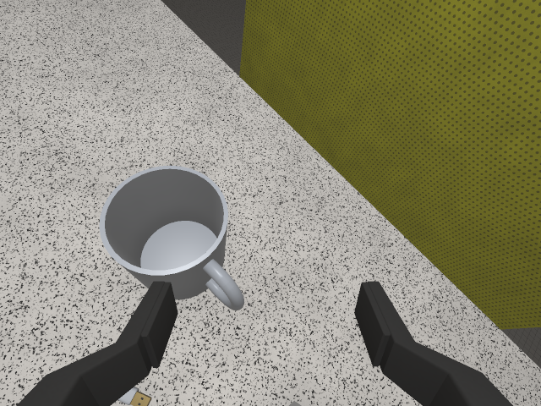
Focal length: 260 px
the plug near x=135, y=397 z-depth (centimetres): 19
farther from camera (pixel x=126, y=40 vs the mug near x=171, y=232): pixel x=126, y=40
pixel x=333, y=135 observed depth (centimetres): 71
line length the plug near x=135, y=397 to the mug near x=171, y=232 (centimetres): 13
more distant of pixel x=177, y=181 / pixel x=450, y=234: pixel x=450, y=234
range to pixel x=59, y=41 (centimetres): 37
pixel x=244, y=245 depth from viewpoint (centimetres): 28
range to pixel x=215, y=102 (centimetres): 37
